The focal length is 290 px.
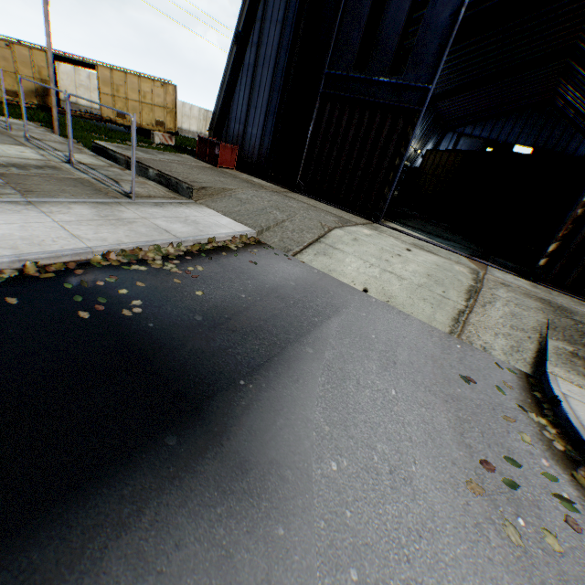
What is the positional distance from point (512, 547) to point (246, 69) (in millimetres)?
18724

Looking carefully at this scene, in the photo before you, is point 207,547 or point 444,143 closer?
point 207,547

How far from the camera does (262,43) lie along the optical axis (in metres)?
14.0

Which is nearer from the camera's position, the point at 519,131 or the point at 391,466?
the point at 391,466

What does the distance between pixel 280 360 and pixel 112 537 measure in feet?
8.31

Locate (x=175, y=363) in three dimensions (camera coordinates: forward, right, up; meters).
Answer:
(3.68, -1.48, -0.89)

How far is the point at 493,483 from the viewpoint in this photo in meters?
3.32

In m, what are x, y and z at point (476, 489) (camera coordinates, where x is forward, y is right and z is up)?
(3.19, 2.01, -2.15)

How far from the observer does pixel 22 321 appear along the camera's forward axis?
12.0 ft

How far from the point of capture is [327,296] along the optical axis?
656cm

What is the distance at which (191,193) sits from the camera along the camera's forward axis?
1002 cm

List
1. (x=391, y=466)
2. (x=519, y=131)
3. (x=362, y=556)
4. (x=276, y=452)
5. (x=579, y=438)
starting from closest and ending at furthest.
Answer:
(x=362, y=556) < (x=276, y=452) < (x=391, y=466) < (x=579, y=438) < (x=519, y=131)

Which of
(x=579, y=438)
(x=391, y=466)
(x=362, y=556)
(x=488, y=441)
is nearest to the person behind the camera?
(x=362, y=556)

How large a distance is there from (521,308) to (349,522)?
284 inches

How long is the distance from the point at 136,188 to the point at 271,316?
752 cm

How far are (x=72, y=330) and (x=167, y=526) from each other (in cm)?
271

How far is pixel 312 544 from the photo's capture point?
93.1 inches

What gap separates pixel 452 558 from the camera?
2541mm

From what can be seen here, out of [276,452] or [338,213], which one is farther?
[338,213]

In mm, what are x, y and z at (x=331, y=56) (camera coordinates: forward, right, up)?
(12219, 1623, 9870)

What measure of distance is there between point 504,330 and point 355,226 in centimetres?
593

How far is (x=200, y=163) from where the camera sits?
49.7 ft

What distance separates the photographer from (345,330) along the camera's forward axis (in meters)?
5.47
